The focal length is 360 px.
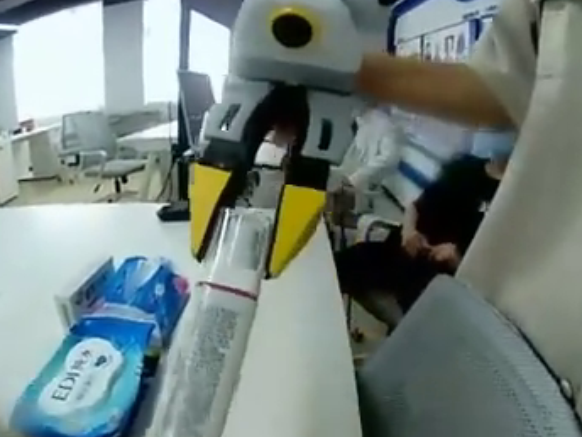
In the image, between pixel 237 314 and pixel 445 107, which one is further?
pixel 445 107

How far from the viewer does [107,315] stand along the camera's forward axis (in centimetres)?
35.9

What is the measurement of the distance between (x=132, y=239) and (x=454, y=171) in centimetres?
108.9

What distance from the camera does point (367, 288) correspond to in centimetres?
121.2

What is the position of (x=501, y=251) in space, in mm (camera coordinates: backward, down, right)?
(-306, 19, 207)

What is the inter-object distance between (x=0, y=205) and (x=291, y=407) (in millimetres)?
4089

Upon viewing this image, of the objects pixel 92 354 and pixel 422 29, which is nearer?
pixel 92 354

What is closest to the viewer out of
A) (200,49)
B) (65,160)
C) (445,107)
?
(445,107)

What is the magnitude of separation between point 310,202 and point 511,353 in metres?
0.22

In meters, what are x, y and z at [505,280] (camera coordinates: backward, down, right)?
(-0.293, 0.044, 0.206)

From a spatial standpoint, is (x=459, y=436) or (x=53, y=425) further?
(x=459, y=436)

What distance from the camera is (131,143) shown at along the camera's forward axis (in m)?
2.15

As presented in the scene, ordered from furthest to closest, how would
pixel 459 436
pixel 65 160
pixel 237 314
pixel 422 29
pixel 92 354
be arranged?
1. pixel 65 160
2. pixel 422 29
3. pixel 92 354
4. pixel 459 436
5. pixel 237 314

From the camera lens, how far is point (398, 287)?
1161mm

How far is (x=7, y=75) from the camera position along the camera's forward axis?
141.99 inches

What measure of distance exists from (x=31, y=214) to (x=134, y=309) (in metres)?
0.68

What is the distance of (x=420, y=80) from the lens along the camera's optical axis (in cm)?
32.6

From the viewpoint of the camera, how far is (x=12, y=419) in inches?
8.20

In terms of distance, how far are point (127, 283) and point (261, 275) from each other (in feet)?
1.05

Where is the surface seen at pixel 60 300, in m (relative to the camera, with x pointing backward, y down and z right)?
(-0.365, 0.091, -0.284)

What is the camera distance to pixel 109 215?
2.588ft

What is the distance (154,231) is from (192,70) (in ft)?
2.03

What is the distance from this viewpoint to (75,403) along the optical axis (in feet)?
0.80
